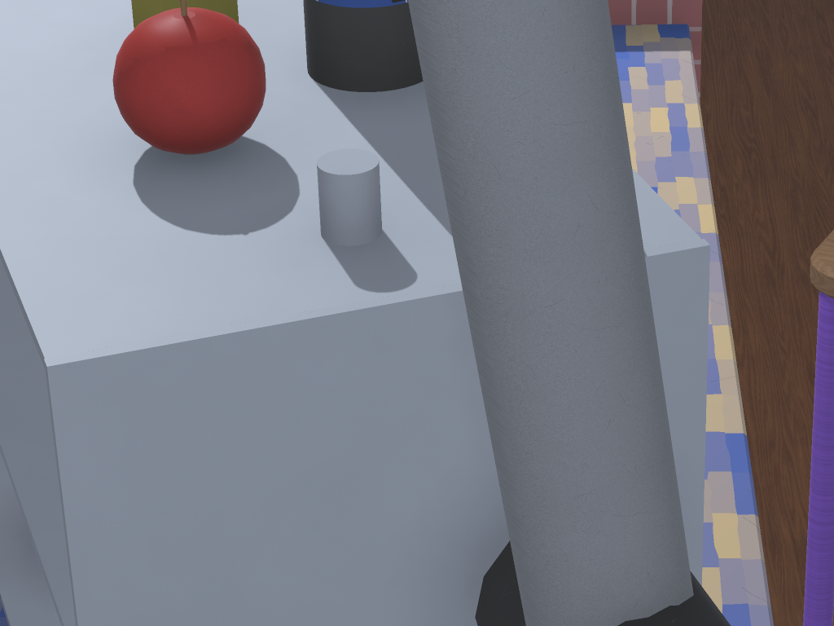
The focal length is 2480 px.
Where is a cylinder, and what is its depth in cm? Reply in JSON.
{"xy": [349, 197], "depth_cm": 96.1}
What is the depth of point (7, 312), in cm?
124.0
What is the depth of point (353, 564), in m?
0.975
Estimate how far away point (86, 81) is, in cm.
112.8
